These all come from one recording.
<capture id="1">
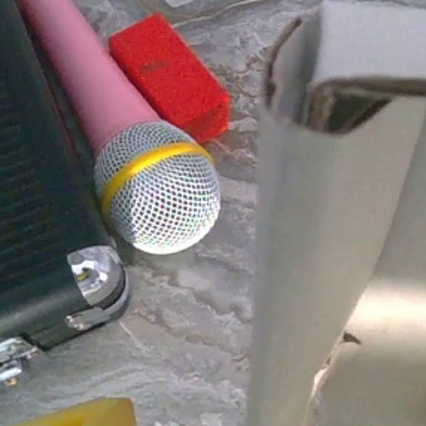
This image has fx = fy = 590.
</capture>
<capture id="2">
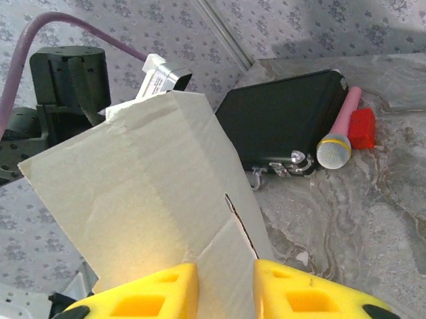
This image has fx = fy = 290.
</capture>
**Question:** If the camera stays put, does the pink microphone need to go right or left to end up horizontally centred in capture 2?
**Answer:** Left.

